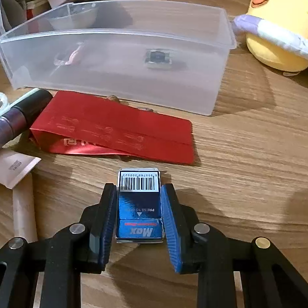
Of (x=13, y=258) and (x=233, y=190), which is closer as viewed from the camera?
(x=13, y=258)

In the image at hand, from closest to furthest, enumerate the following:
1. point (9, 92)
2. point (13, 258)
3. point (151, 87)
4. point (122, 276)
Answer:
point (13, 258), point (122, 276), point (151, 87), point (9, 92)

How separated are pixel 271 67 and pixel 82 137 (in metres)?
0.270

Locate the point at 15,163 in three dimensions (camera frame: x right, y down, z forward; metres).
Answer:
(-0.094, 0.009, 0.116)

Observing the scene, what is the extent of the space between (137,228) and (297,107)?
0.743 feet

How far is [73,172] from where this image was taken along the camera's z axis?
0.142 m

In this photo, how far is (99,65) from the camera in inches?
6.53

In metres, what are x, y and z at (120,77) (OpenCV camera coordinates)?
(-0.030, -0.069, 0.172)

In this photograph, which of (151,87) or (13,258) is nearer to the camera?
(13,258)

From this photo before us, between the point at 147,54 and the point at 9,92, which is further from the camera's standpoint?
the point at 9,92

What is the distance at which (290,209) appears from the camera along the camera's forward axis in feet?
0.403

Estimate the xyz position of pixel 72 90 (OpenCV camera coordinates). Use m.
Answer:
(-0.089, -0.070, 0.202)

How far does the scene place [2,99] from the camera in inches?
6.32

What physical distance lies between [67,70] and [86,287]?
18.9cm

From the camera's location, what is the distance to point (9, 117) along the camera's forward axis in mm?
131

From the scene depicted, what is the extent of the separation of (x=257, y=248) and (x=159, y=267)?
0.058m

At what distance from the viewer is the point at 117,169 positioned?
145 millimetres

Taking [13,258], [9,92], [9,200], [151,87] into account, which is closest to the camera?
[13,258]

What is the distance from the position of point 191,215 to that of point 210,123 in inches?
4.17

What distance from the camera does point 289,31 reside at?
162 mm

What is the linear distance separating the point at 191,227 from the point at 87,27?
0.335m

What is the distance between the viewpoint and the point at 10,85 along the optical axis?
0.226 metres

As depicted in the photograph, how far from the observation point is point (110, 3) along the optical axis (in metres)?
0.238
